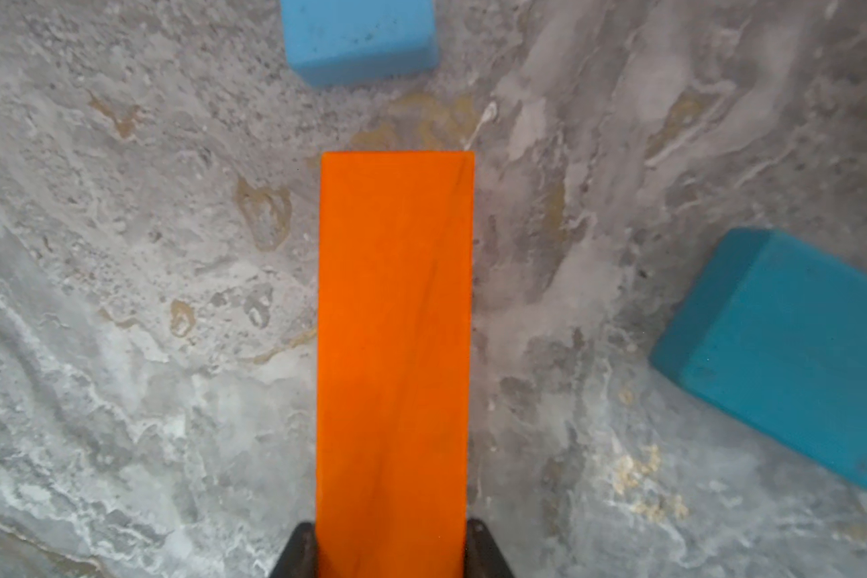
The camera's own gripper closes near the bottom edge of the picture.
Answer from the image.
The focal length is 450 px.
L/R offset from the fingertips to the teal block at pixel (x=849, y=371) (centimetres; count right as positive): 7.6
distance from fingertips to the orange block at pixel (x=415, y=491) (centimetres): 2.1
